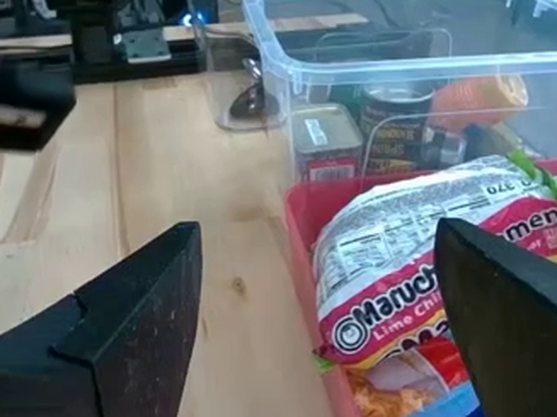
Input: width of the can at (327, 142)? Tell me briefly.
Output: About 0.046 m.
